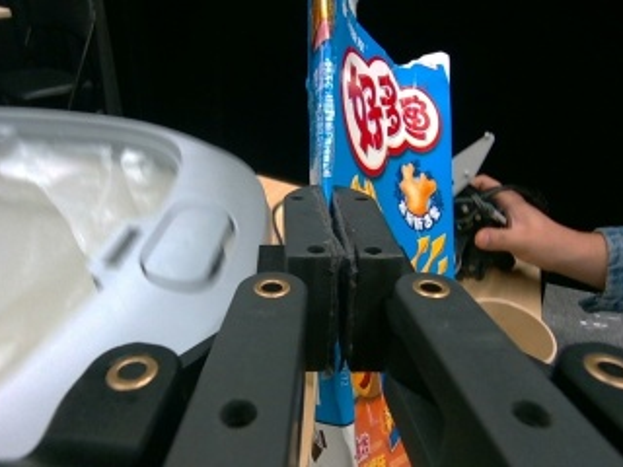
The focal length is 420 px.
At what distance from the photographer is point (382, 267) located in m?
0.084

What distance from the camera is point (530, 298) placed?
19.67 inches

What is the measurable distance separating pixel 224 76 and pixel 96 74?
0.798 meters

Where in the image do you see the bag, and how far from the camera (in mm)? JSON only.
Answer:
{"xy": [384, 125], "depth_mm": 149}

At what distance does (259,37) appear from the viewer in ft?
3.809

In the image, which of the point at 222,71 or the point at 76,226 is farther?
the point at 222,71

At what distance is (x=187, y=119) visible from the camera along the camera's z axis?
144.9 centimetres

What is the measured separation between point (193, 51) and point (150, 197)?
50.06 inches

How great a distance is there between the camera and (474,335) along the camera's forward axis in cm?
6.5

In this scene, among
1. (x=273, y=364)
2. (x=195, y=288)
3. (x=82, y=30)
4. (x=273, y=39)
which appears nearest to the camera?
(x=273, y=364)

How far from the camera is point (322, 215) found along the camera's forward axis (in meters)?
0.102

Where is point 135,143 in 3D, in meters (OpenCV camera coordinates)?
(-0.084, -0.043, 0.197)

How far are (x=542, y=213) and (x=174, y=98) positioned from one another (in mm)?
1281

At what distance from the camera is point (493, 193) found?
456 millimetres

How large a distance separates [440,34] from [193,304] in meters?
0.887

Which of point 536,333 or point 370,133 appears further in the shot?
point 536,333

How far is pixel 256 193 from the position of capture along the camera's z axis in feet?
0.520

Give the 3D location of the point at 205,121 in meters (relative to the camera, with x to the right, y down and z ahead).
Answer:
(-0.358, -0.378, 1.411)
